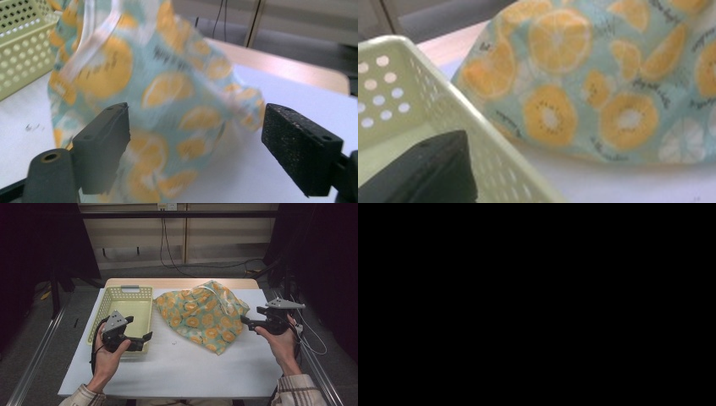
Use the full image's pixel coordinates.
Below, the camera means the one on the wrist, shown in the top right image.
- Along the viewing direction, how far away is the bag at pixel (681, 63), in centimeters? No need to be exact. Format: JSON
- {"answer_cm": 26}
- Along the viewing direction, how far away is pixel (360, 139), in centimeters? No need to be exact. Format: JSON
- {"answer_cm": 33}
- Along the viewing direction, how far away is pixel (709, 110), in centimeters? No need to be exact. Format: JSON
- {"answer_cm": 27}
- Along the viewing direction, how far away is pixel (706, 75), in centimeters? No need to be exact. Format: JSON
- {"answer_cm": 26}
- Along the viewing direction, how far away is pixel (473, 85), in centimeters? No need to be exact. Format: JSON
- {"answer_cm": 29}
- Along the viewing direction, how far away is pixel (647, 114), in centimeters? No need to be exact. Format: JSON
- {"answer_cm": 26}
